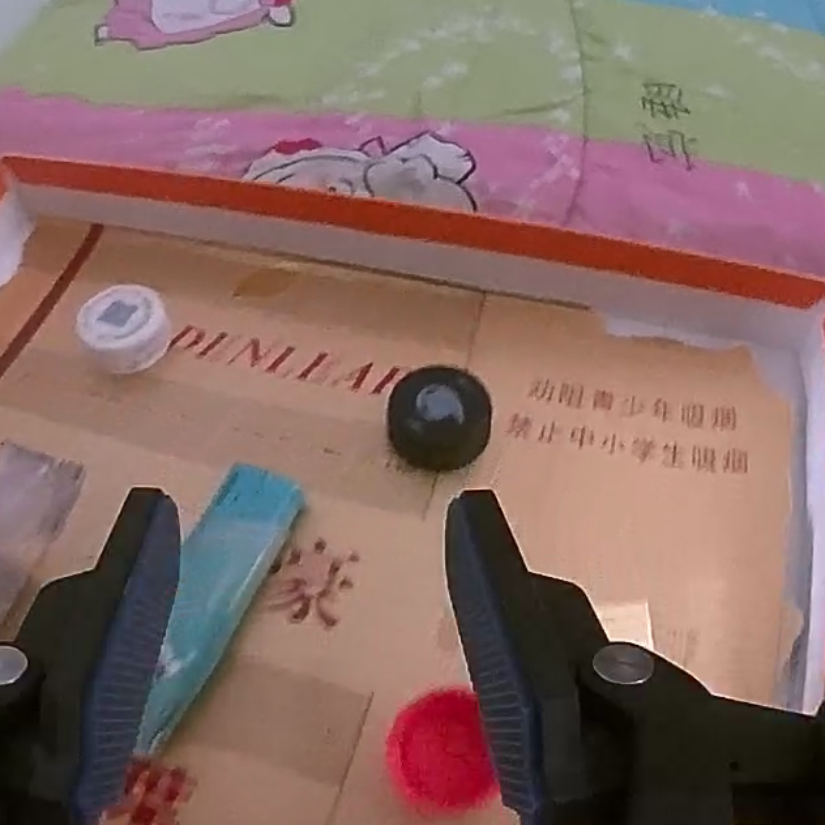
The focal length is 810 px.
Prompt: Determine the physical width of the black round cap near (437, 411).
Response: 28 mm

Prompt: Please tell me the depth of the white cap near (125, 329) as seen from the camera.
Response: 249 mm

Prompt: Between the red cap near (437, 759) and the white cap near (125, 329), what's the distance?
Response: 157 mm

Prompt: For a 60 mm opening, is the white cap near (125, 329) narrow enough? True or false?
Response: true

